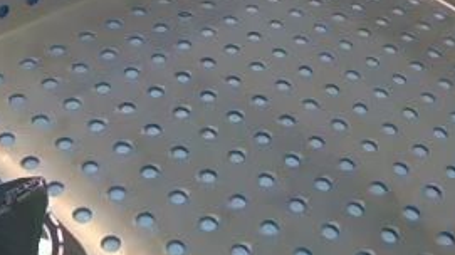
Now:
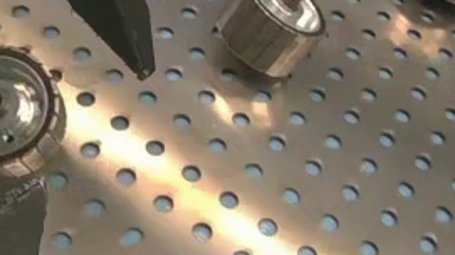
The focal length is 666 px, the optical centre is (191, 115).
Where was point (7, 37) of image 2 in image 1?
out of view
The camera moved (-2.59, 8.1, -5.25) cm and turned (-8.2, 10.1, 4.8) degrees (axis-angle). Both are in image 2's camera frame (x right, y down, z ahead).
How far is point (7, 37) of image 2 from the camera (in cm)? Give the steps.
Match in image 1: out of view, so can't triangulate
Depth: about 26.1 cm
